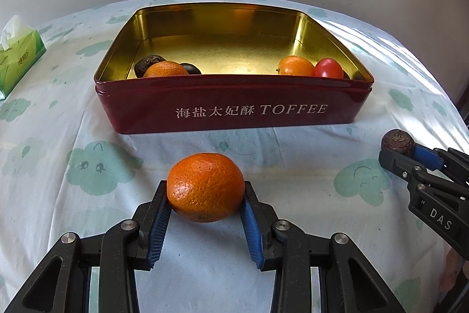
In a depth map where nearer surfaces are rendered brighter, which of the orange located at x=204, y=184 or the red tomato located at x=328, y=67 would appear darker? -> The red tomato.
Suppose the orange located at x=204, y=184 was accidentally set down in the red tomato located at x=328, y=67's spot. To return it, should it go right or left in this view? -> Left.
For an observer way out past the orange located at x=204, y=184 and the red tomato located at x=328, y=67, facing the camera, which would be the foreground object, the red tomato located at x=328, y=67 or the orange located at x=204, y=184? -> The red tomato.
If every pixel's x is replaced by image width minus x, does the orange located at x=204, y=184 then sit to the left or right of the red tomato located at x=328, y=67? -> Right.
